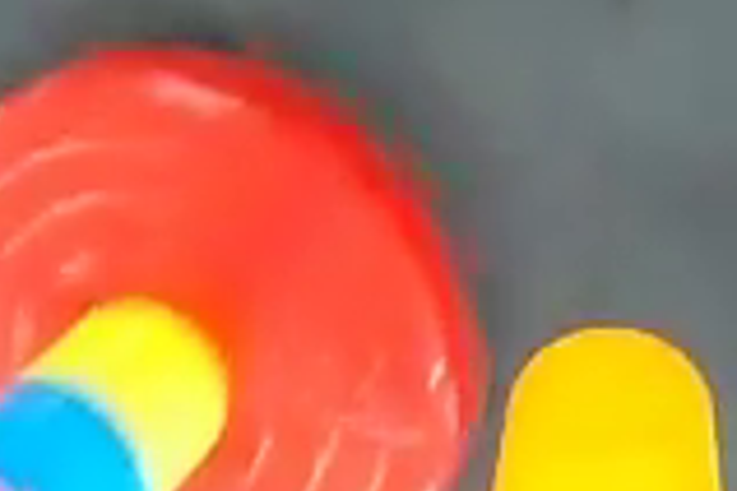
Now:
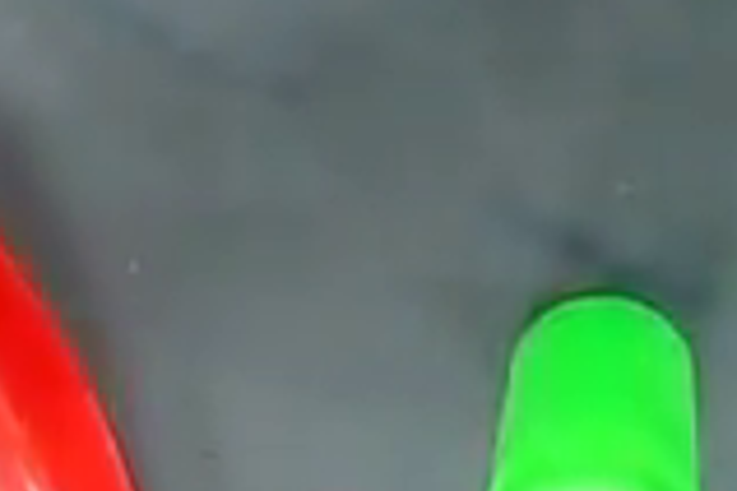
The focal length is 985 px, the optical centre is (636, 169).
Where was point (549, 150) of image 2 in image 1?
out of view
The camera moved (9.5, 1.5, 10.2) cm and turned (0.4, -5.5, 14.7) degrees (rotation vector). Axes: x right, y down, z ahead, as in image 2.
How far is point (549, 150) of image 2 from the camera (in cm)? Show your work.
Match in image 1: out of view, so can't triangulate
Estimated depth ≈ 14.3 cm
